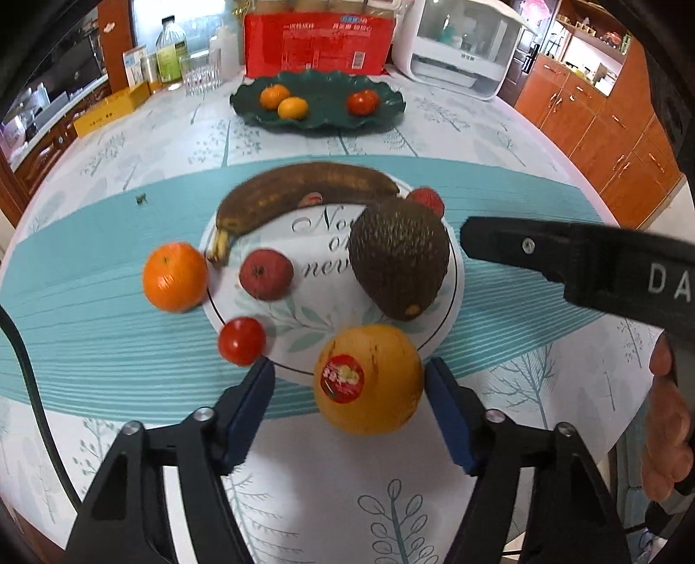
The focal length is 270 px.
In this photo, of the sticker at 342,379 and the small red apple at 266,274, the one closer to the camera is the sticker.
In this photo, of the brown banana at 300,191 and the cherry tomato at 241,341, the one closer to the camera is the cherry tomato.
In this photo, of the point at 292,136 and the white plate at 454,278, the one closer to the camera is the white plate at 454,278.
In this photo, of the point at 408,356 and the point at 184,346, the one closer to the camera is the point at 408,356.
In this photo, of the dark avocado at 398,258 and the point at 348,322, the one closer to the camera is the dark avocado at 398,258.
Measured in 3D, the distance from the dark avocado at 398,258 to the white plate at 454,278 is 80 mm.
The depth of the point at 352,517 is 110 mm.
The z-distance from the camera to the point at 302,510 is 109 mm.
